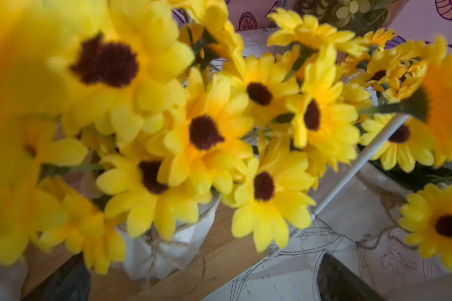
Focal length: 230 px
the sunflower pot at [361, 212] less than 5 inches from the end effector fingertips no
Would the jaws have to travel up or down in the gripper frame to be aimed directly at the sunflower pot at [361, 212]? down
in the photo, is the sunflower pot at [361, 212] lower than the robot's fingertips no
